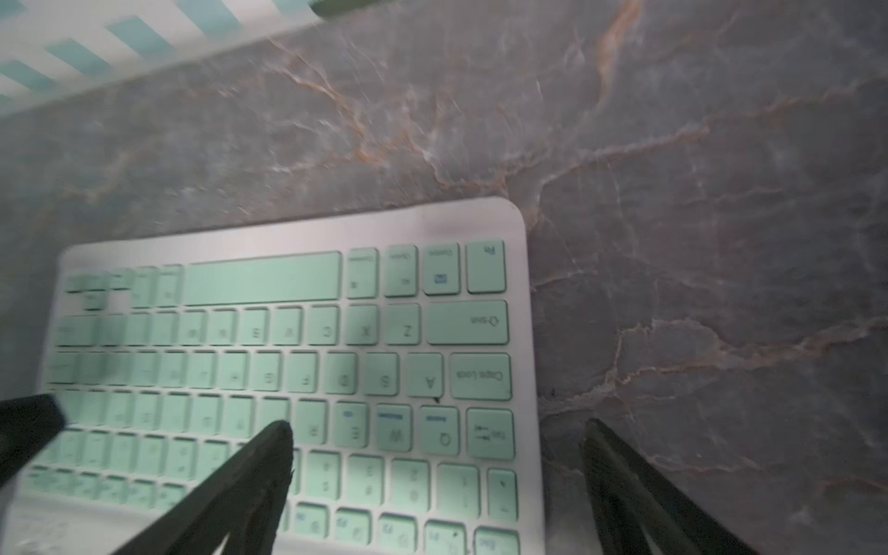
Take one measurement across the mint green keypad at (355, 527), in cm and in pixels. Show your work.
Real span ~ 1.4 cm
Opposite edges: (335, 526), (370, 528)
Apparent span = sqrt((370 - 335)**2 + (528 - 526)**2) = 35 px
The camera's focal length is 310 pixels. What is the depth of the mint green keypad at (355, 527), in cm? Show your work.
Depth = focal length * real span / apparent span = 310 * 1.4 / 35 = 12.4 cm
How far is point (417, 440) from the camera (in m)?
0.116
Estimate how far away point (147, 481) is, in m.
0.139
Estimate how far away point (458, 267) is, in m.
0.123
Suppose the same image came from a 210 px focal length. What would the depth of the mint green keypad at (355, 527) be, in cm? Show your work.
Depth = focal length * real span / apparent span = 210 * 1.4 / 35 = 8.4 cm
